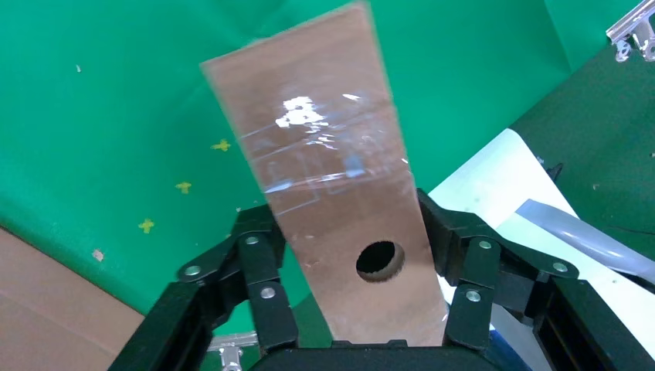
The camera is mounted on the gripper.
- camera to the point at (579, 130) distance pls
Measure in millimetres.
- Somewhere near 470 millimetres.
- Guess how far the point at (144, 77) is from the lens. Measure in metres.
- 0.300 metres or so.
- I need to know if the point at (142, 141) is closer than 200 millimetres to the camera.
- no
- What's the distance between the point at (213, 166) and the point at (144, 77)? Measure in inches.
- The distance is about 4.0 inches.
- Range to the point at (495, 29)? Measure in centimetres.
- Approximately 36.8 centimetres.
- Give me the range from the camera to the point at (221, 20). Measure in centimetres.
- I'd estimate 29.7 centimetres.
